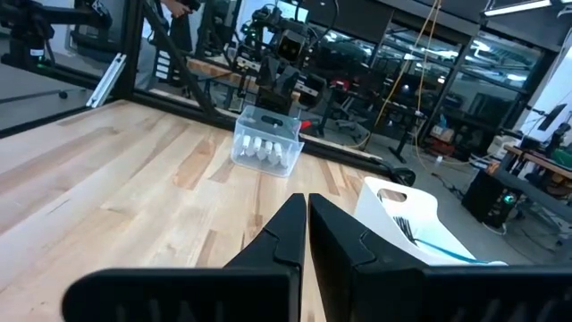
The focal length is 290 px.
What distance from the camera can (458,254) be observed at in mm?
408

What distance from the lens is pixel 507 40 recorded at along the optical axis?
12.243 feet

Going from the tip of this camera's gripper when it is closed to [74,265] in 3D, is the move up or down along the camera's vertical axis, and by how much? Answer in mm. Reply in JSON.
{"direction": "down", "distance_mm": 74}

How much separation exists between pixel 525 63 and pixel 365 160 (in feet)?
14.641

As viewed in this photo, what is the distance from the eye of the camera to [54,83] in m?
0.612

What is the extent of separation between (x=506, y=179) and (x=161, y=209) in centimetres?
341.3

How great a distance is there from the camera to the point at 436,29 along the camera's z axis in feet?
11.572

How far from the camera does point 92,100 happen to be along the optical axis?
1.913 ft

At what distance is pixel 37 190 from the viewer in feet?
1.037

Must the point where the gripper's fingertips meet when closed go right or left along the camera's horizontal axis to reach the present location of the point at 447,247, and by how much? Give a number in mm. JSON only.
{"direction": "right", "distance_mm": 235}

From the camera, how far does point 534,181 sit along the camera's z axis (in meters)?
2.734

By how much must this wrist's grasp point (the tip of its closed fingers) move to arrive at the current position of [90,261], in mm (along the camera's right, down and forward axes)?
(-183, 74, 149)

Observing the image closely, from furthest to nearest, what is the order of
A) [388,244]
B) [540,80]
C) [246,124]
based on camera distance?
1. [540,80]
2. [246,124]
3. [388,244]

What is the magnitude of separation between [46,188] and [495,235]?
3.279 metres

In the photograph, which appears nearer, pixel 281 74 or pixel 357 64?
pixel 281 74

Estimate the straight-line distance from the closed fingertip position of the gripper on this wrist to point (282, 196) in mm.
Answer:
360

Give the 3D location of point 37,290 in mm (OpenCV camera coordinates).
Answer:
(-190, 102, 222)

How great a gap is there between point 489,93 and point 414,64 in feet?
4.009

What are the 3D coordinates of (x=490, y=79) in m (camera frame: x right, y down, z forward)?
(2.764, -1.063, 3.851)

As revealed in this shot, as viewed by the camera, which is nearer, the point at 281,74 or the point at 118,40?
the point at 281,74

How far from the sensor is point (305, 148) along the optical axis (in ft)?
2.366

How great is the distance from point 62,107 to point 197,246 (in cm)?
41.3

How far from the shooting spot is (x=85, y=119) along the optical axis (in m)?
0.504

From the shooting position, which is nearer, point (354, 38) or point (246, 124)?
point (246, 124)

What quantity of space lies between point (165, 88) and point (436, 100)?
3.848 metres

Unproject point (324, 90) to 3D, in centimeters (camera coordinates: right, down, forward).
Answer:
(8.6, -14.2, 60.8)

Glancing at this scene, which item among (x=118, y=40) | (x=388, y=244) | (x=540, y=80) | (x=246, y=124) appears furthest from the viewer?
(x=540, y=80)
